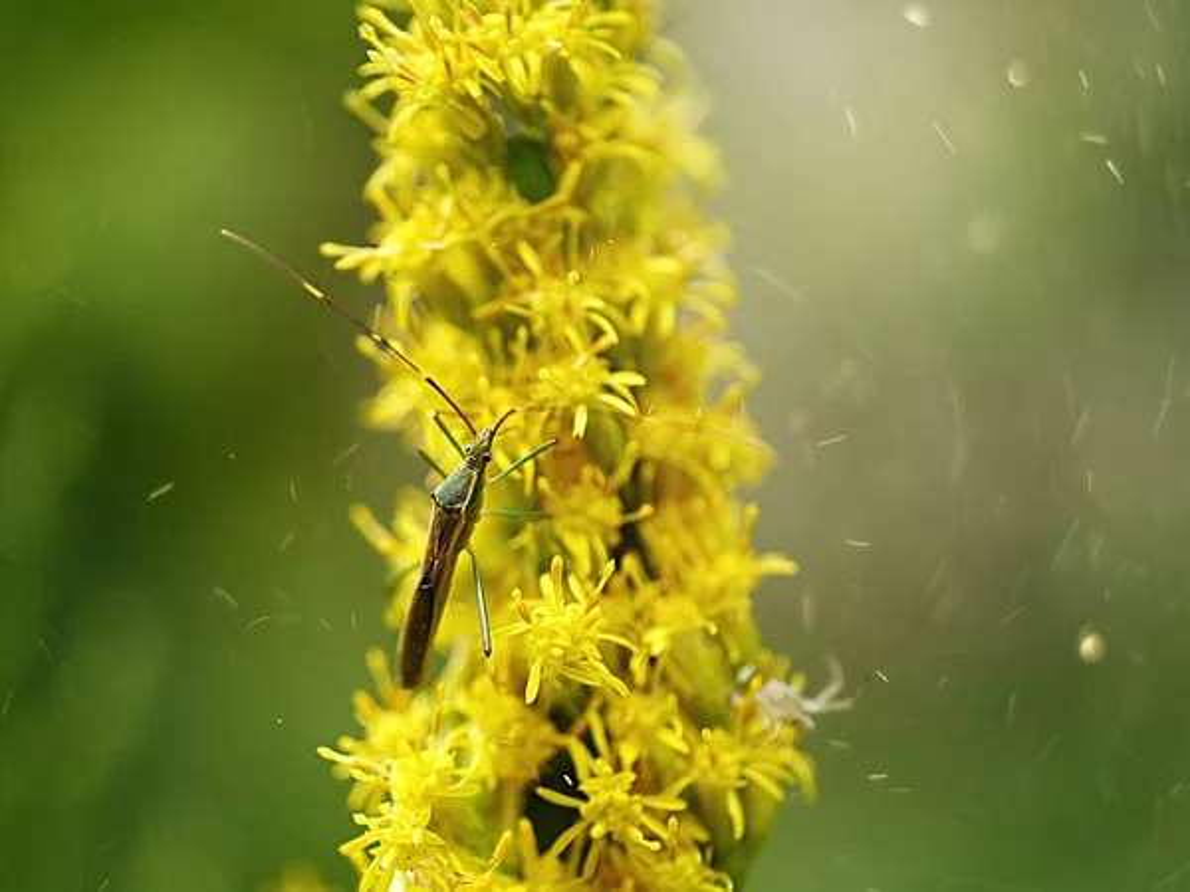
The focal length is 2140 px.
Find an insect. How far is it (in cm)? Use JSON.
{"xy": [447, 500], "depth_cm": 12.5}
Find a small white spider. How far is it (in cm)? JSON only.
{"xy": [802, 704], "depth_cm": 12.6}
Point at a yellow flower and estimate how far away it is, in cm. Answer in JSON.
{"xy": [611, 801], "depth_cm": 11.7}
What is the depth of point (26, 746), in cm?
15.9
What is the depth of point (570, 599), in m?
0.120
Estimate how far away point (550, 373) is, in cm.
12.2
